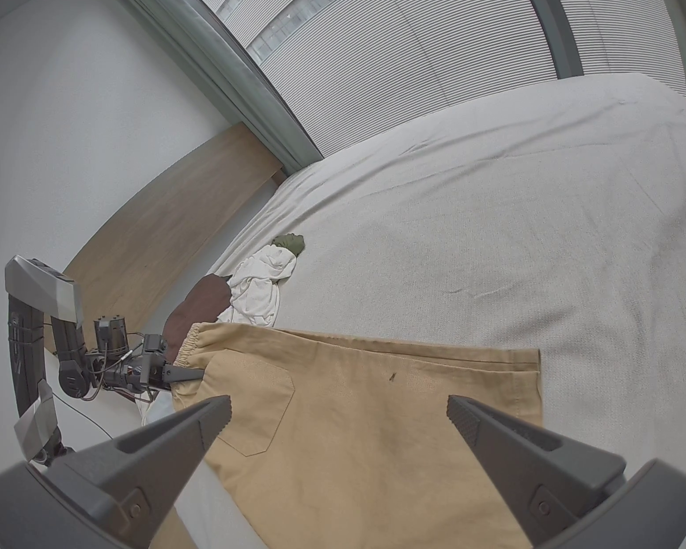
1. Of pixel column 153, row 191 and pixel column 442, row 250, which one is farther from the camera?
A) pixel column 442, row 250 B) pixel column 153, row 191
B) pixel column 153, row 191
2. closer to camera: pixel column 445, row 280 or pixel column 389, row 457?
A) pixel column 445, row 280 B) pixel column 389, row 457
B) pixel column 389, row 457
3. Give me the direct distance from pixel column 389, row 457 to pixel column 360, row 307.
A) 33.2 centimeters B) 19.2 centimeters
B) 19.2 centimeters
